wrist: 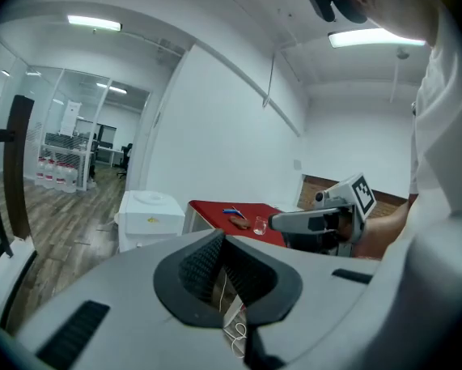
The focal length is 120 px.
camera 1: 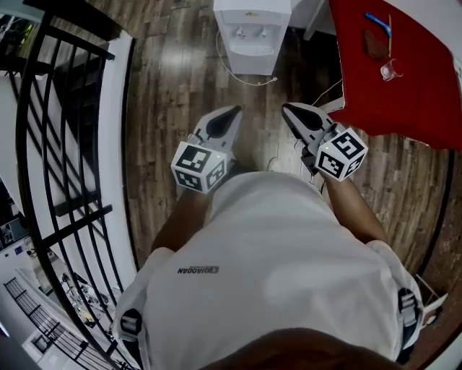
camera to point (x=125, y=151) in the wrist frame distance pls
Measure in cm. 288 centimetres
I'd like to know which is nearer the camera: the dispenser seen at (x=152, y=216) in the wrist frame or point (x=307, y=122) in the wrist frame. the dispenser seen at (x=152, y=216) in the wrist frame
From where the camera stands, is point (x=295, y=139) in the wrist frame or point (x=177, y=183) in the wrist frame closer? point (x=177, y=183) in the wrist frame
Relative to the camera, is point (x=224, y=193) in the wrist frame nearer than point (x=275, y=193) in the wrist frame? yep
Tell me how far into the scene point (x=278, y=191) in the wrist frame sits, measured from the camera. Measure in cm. 207 centimetres
